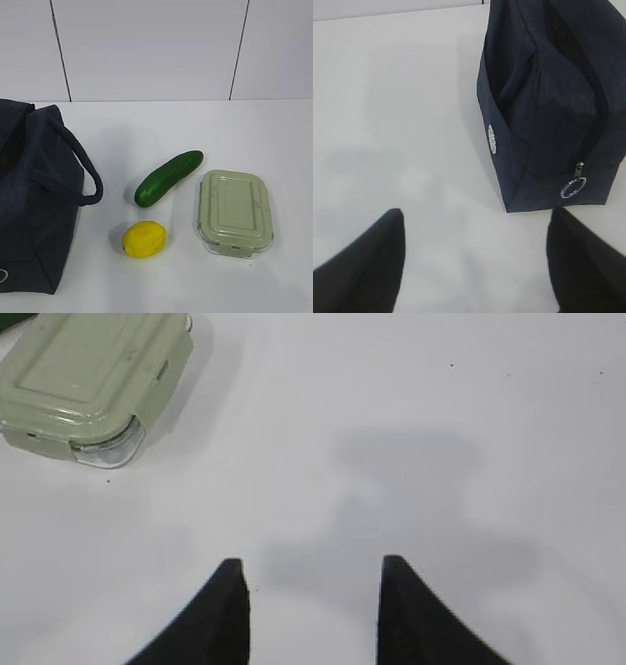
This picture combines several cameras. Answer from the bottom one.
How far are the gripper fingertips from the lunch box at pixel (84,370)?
304 millimeters
